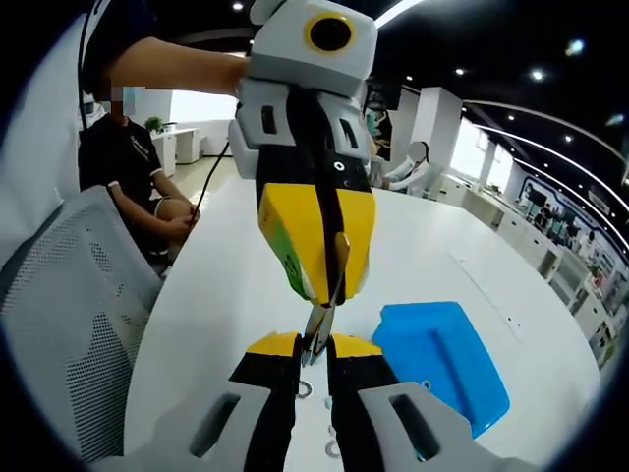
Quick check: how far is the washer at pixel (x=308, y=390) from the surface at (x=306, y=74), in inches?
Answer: About 9.7 inches.
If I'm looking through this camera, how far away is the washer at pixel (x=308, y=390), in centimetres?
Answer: 15.5 centimetres or so.
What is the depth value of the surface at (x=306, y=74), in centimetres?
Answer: The surface at (x=306, y=74) sits about 9.7 centimetres away.
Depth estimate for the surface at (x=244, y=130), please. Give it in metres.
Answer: I'd estimate 0.081 metres.
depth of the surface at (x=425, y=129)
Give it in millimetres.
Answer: Close to 3392 millimetres.
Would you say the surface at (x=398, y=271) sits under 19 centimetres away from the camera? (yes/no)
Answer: No.
